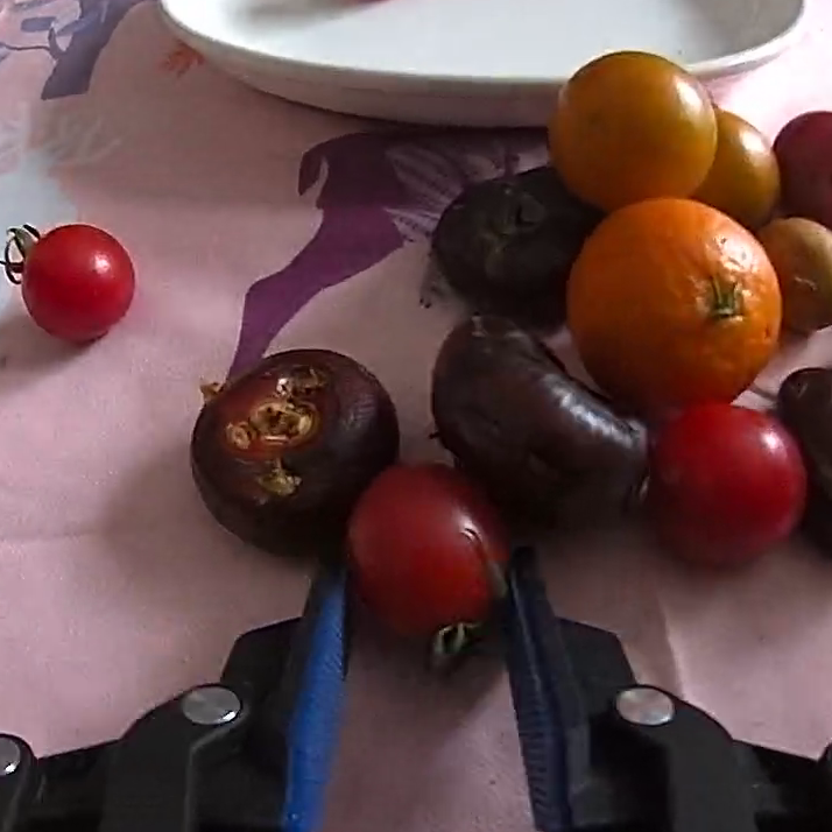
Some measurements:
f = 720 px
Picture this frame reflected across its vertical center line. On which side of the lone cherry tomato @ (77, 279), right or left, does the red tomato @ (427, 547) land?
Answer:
Left.
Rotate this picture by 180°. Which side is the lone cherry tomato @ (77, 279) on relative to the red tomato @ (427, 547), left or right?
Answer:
Right.
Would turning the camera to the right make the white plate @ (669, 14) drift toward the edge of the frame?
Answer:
No.
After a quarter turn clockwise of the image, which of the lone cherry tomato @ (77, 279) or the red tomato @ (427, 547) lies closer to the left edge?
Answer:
The red tomato.
